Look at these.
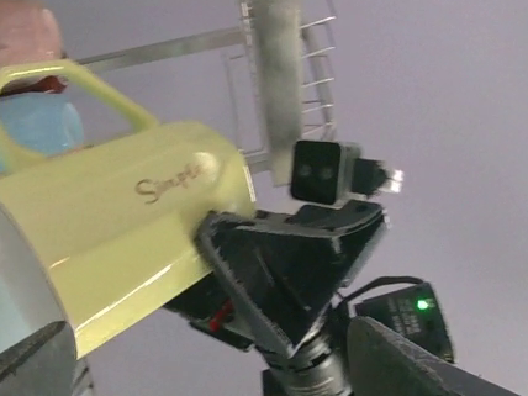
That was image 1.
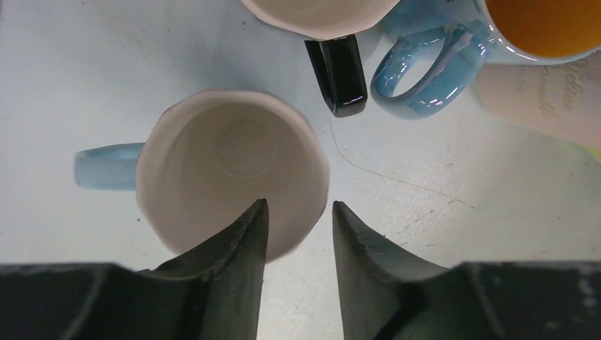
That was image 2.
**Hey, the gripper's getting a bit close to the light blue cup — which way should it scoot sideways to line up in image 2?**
right

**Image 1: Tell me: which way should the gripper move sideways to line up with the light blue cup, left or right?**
left

